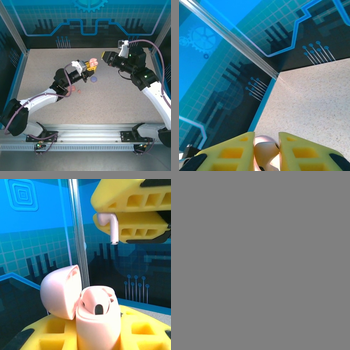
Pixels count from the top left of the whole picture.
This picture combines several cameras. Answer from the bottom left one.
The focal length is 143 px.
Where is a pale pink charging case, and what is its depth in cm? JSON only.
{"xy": [99, 324], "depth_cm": 5.4}
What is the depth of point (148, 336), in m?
0.055
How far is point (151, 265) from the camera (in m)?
0.649
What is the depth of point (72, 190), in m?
0.720
